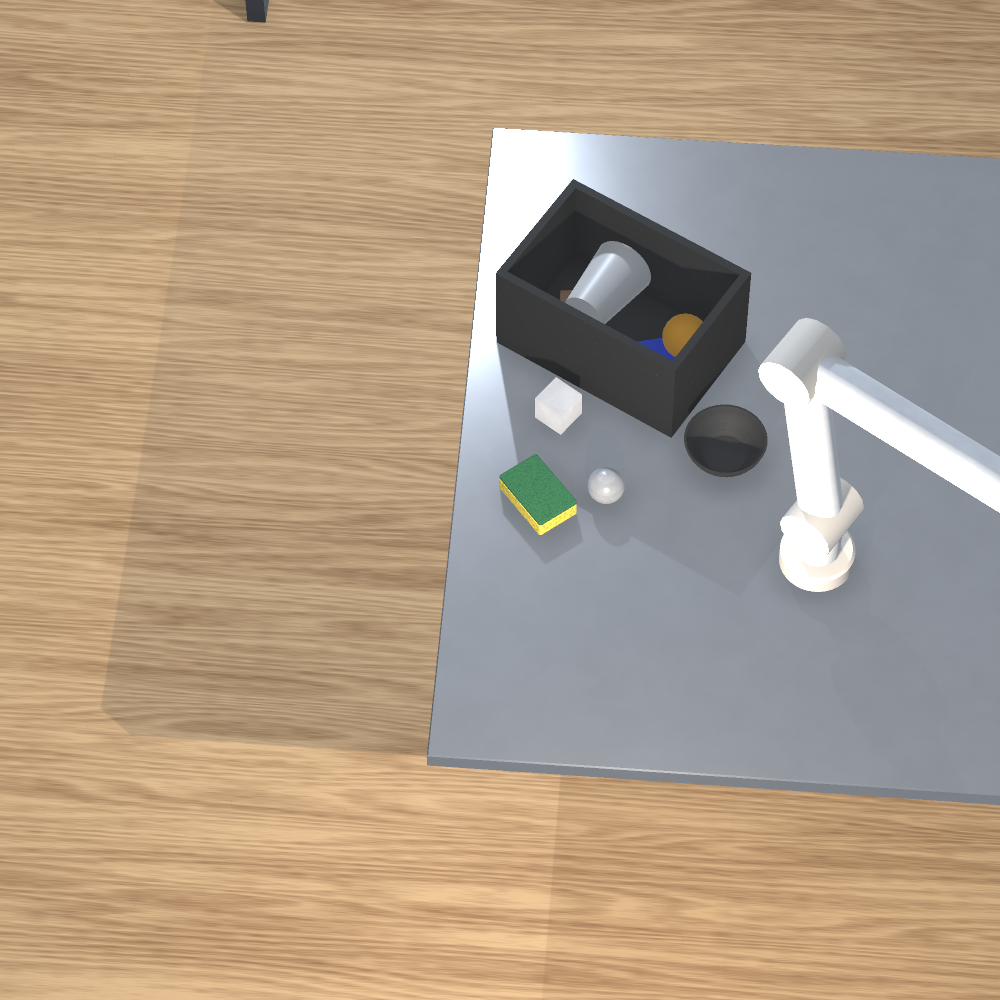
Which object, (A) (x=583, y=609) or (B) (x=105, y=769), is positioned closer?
(A) (x=583, y=609)

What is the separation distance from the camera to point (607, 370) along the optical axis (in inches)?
205.53

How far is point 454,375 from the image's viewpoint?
629.3cm

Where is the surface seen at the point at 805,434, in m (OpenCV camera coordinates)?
(0.402, -0.086, 4.860)

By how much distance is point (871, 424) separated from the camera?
4742mm

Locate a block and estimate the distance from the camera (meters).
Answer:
(558,405), 5.230 meters

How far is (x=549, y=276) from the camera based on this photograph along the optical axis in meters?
5.370

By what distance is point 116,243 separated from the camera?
253.80 inches

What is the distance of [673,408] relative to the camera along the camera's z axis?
5.194 metres

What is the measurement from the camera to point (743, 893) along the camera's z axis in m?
5.767

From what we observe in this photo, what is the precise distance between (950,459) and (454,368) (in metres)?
1.731

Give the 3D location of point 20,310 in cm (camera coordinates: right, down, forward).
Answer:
(-82.7, -32.7, 637.2)

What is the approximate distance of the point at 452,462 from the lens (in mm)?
6199

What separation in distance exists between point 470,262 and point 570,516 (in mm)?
1320

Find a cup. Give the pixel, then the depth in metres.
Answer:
(610,281), 5.257 metres

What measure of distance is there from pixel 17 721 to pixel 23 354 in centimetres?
71.7

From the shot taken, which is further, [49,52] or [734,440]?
[49,52]

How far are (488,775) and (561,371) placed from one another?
2.820ft

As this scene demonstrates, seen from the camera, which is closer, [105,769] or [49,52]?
[105,769]
